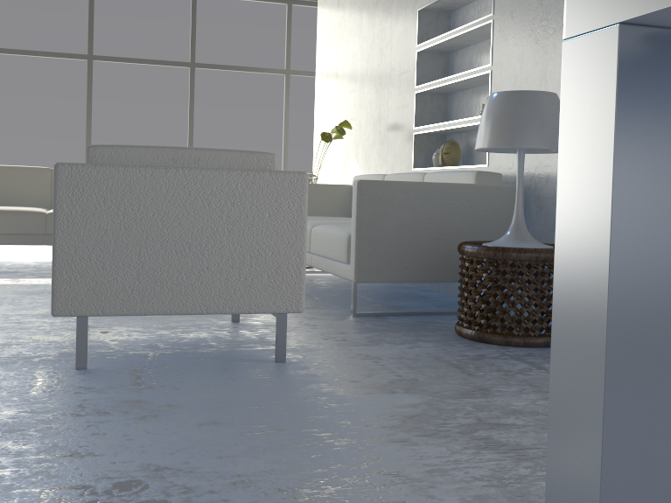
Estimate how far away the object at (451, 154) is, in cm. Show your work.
Opposite edges: (450, 139), (450, 166)
Actual size ~ 15.7 cm
Apparent size = 166 - 139 = 27 px
Focal length ~ 780 px
Distance from the camera = focal length * actual size / apparent size = 780 * 15.7 / 27 = 453.6 cm
